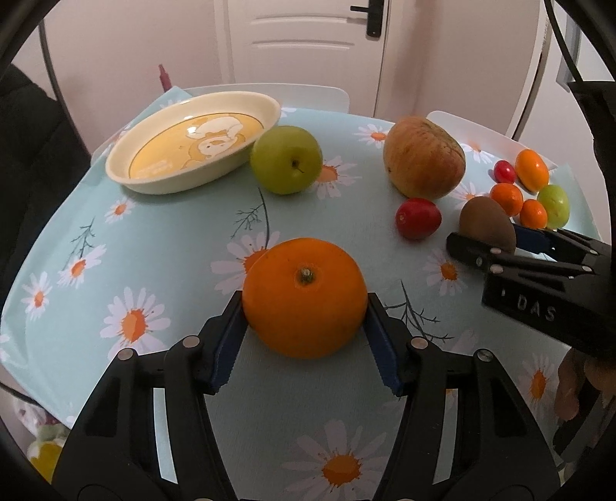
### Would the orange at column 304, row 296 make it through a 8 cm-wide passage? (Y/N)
Y

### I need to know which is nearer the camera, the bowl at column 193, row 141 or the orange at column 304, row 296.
The orange

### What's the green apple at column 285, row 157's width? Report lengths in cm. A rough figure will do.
About 5 cm

